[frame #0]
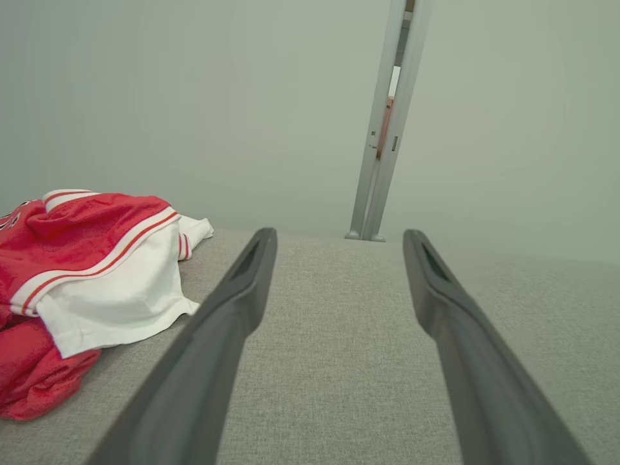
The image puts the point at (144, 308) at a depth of 28.7 centimetres.
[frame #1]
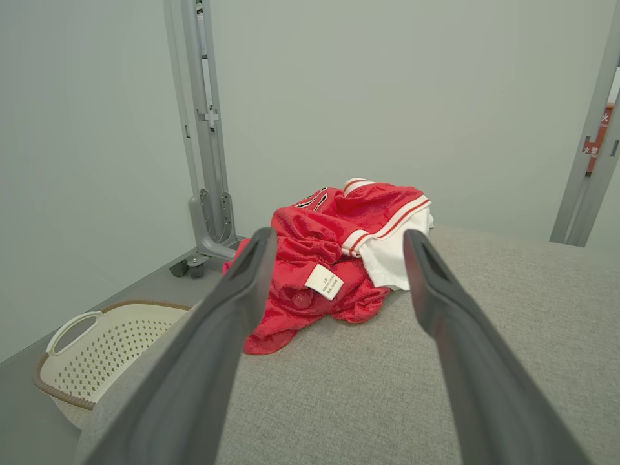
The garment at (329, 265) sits 32.2 centimetres from the camera.
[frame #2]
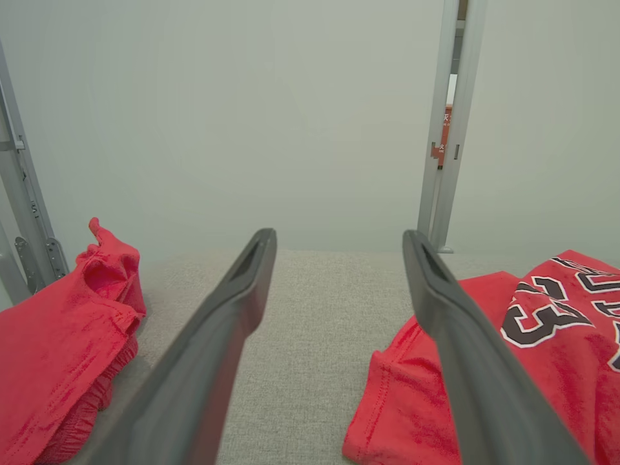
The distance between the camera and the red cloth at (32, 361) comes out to 23.5 centimetres.
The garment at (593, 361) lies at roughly 21.3 centimetres from the camera.
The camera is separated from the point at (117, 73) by 71.4 centimetres.
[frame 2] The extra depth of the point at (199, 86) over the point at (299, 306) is 33.5 centimetres.
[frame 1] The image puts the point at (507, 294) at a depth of 34.1 centimetres.
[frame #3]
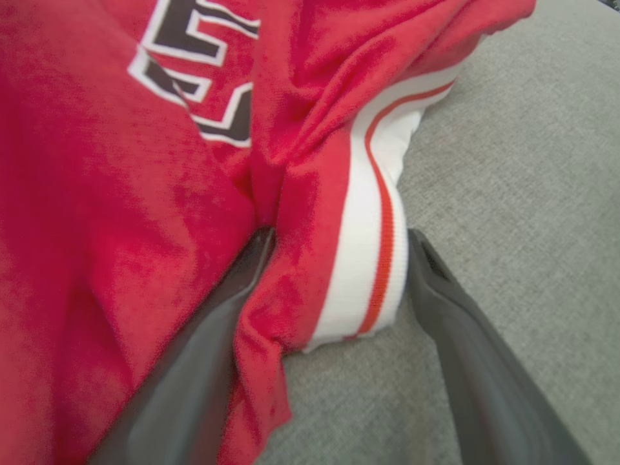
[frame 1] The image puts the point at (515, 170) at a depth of 71.5 centimetres.
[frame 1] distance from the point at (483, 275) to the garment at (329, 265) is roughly 20.2 centimetres
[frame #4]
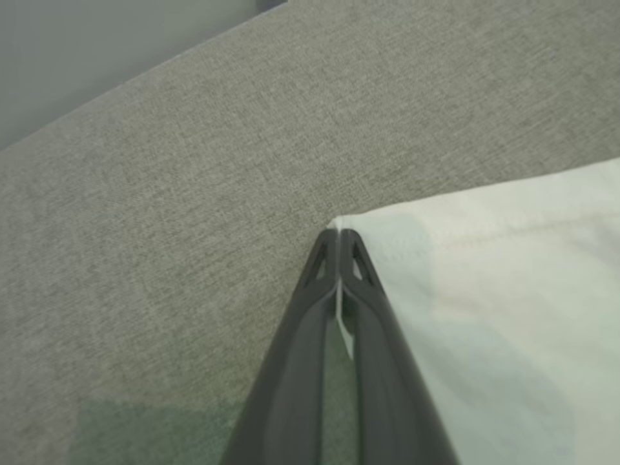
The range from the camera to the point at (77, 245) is 11.7 centimetres.
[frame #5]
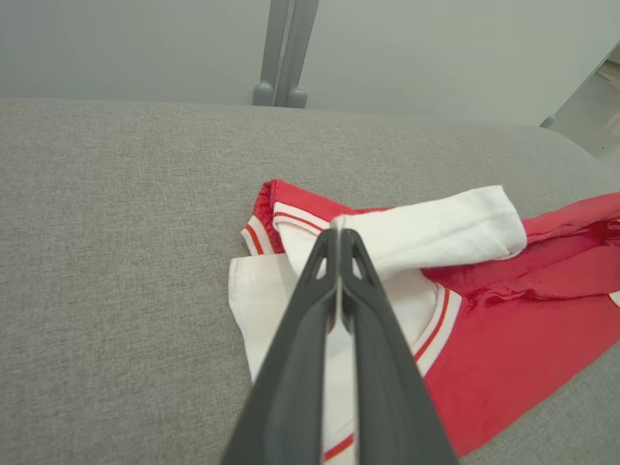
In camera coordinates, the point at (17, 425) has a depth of 13.8 centimetres.
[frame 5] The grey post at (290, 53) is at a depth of 58.8 centimetres.
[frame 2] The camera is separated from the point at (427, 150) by 72.1 centimetres.
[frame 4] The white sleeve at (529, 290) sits 9.6 centimetres from the camera.
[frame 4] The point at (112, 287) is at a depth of 11.1 centimetres.
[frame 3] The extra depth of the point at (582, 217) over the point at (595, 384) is 2.6 centimetres.
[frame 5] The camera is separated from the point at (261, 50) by 57.2 centimetres.
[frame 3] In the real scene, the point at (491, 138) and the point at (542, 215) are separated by 3.7 centimetres, point to point.
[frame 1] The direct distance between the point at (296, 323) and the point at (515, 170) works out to 69.2 centimetres.
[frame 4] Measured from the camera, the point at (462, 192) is 10.4 centimetres away.
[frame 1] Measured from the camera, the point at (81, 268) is 75.9 centimetres away.
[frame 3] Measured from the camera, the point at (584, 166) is 12.5 centimetres away.
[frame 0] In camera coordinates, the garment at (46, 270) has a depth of 25.1 centimetres.
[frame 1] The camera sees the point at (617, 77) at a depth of 56.8 centimetres.
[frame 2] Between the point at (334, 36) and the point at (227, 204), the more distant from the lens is the point at (227, 204).
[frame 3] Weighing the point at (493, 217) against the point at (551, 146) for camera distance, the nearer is the point at (493, 217).
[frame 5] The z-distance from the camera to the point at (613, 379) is 23.1 centimetres.
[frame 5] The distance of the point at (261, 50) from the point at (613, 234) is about 59.9 centimetres.
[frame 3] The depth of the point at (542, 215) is 10.9 centimetres.
